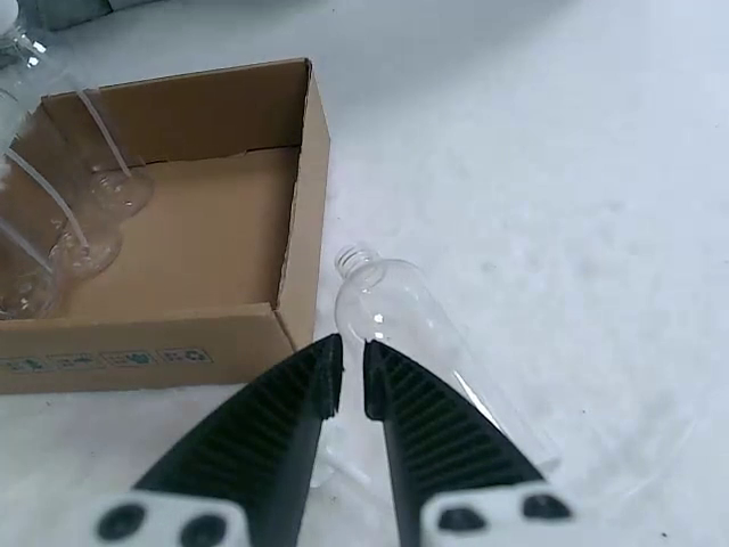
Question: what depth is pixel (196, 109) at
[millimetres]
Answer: about 282 millimetres

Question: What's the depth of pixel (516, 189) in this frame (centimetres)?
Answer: about 26.9 centimetres

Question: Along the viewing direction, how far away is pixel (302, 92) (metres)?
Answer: about 0.273 metres

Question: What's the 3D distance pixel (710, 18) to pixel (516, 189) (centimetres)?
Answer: about 20.9 centimetres

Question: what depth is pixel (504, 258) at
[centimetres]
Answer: about 24.5 centimetres

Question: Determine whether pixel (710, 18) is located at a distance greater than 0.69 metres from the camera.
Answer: nope

